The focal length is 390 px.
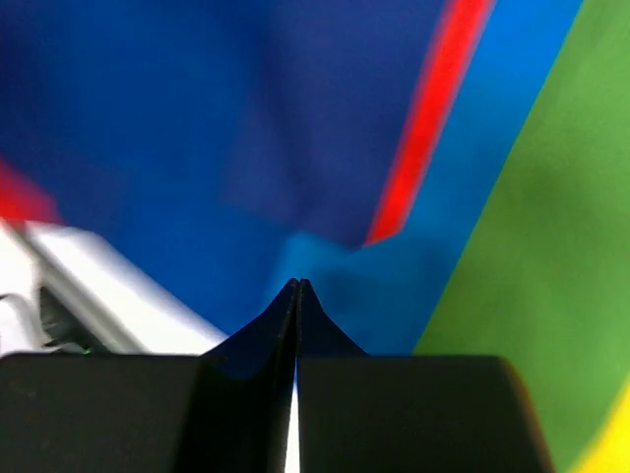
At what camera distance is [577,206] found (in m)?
0.106

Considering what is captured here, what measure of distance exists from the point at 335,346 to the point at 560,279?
77 mm

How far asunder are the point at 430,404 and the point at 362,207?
0.110m

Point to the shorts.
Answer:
(246,148)

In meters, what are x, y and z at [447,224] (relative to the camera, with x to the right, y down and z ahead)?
(0.043, -0.005, 0.127)

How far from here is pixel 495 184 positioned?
0.116 metres

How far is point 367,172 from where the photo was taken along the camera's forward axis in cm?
13.2

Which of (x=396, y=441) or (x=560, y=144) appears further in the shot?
(x=560, y=144)

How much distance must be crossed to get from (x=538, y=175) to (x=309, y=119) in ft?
0.244

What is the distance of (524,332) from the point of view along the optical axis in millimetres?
124

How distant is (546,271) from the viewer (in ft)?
0.377

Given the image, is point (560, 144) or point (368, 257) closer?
point (560, 144)

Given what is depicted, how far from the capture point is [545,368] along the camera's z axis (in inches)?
4.86

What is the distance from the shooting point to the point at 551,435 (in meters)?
0.129

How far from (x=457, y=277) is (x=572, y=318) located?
35mm

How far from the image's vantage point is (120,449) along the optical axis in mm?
28

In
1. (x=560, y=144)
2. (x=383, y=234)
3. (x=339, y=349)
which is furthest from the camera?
(x=383, y=234)

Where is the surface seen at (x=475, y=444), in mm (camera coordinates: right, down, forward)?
(12, 15, 28)
